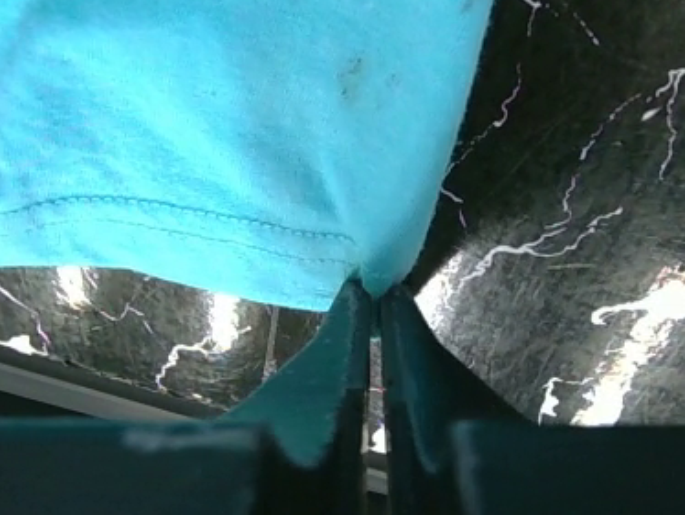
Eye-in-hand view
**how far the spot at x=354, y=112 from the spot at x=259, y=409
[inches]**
2.1

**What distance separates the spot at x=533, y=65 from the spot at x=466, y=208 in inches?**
1.3

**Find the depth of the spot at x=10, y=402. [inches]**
8.9

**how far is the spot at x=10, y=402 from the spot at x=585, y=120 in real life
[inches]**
7.6

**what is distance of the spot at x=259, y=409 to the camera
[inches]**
3.4

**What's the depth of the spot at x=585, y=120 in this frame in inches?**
4.5

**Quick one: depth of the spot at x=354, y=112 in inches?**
4.6

